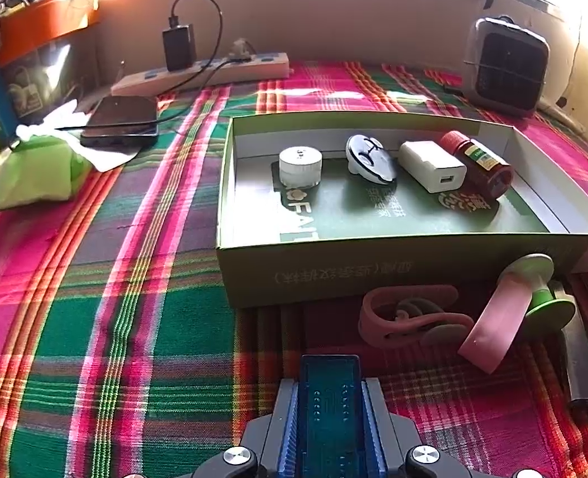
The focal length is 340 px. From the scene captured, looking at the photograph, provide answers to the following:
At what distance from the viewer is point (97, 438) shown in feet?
0.344

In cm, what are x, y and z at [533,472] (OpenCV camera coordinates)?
(5.4, 5.1, 5.0)

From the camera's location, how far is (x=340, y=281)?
0.143 meters

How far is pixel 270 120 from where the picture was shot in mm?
239

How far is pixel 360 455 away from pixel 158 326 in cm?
10.4

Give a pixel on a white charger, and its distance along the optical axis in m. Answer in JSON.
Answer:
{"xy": [432, 165], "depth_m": 0.208}

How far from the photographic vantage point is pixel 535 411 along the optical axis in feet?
0.346

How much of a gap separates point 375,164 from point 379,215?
3.7cm

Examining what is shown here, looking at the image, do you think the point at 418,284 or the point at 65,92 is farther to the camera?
the point at 65,92

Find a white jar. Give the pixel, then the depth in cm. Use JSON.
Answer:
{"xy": [300, 165], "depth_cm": 20.8}

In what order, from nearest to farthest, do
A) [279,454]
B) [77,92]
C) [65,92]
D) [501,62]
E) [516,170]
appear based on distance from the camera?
1. [279,454]
2. [516,170]
3. [501,62]
4. [65,92]
5. [77,92]

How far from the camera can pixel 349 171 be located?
233 mm

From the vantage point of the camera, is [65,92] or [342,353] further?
[65,92]

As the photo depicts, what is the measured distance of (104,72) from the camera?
543mm

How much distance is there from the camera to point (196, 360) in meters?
0.133

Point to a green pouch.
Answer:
[37,175]

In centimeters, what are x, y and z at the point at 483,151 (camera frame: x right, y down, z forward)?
(12.8, -6.6, 20.8)

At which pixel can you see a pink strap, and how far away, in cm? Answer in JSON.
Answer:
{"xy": [405, 322], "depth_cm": 12.4}

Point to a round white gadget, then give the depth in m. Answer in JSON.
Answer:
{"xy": [370, 157], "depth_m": 0.217}

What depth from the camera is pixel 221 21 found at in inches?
19.55

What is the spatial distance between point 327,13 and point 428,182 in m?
0.456

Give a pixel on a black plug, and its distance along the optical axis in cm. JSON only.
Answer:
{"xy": [179, 48], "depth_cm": 41.1}

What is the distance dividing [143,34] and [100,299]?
0.570 metres
